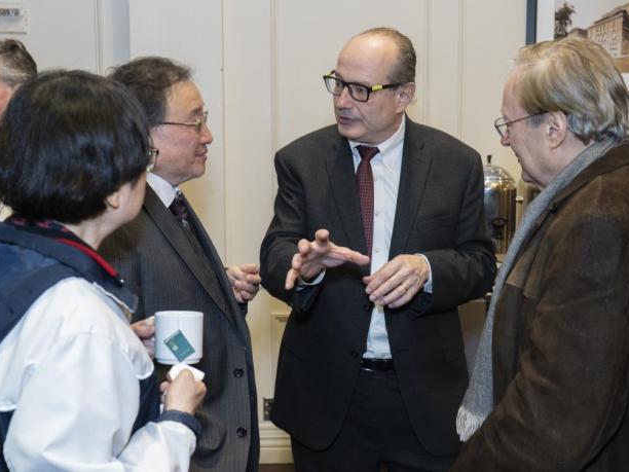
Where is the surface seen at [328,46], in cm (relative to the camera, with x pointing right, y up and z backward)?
(6, 87, -396)

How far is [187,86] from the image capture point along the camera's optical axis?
88.0 inches

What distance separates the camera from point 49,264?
135 cm

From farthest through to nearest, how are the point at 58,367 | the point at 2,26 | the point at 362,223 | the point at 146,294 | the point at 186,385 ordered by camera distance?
the point at 2,26 > the point at 362,223 > the point at 146,294 > the point at 186,385 > the point at 58,367

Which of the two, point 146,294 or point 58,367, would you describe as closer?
point 58,367

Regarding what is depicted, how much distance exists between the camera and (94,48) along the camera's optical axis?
389 centimetres

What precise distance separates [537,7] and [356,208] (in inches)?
76.3

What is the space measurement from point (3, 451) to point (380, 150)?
163 centimetres

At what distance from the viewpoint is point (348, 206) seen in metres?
2.62

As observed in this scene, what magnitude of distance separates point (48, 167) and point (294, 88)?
271 cm

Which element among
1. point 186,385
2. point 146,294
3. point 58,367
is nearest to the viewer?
point 58,367

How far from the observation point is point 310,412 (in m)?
2.61

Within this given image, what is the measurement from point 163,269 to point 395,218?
844 millimetres

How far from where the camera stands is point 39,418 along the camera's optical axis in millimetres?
1250

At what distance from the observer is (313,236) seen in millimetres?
2702

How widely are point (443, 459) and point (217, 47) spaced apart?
84.1 inches

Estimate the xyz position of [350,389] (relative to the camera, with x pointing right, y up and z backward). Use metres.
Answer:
(0.11, -0.46, -2.55)

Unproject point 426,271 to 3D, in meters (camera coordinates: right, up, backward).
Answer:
(0.32, -0.10, -2.43)

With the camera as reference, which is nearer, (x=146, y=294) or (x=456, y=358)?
(x=146, y=294)

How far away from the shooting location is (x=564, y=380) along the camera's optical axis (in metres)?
1.68

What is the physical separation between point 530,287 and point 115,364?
3.02 ft

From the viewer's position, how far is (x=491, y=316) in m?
2.03
